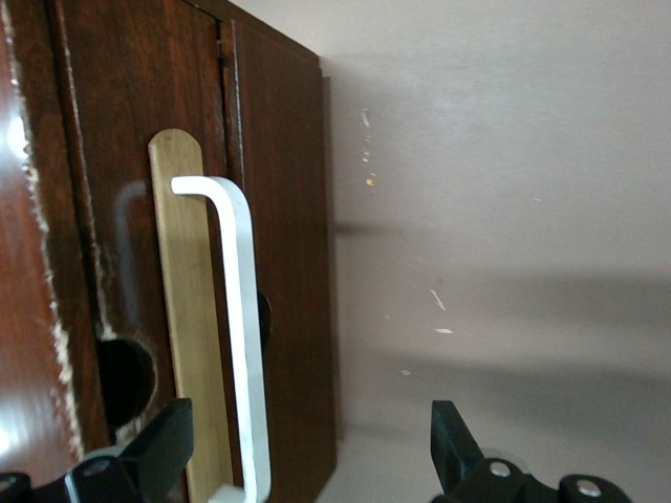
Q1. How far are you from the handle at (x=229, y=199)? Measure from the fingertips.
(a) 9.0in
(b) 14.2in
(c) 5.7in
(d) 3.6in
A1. (d)

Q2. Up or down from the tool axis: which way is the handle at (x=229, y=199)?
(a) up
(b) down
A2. (a)

